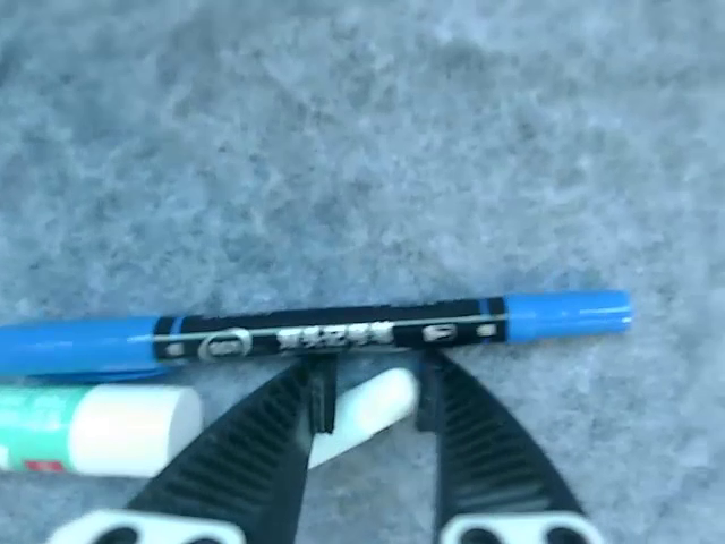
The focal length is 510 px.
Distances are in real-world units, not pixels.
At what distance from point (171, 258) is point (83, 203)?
0.022 m

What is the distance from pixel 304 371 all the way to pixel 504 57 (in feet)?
0.248

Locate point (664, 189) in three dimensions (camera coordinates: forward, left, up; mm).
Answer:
(102, -57, 16)

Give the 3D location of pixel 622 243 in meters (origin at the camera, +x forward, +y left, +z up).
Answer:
(0.106, -0.051, 0.006)

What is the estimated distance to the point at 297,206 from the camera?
10.8 cm

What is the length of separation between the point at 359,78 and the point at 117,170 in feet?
0.178

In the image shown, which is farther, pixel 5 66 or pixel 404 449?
pixel 404 449

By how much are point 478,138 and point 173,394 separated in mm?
85

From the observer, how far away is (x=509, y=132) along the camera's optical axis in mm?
100

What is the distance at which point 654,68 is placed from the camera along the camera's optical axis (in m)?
0.095

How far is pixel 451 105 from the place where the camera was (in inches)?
3.91

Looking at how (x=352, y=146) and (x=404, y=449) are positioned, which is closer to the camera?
(x=352, y=146)

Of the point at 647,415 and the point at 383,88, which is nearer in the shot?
the point at 383,88

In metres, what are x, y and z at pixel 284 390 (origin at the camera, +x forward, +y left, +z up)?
(0.108, 0.019, -0.025)

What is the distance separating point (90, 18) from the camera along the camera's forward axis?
0.321 feet

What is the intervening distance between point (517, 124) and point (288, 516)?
85 mm

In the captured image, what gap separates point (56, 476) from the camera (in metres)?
0.136

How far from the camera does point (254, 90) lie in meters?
0.100

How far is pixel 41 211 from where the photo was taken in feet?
0.366

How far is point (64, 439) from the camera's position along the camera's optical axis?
4.33 inches

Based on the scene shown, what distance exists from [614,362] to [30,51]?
139 millimetres
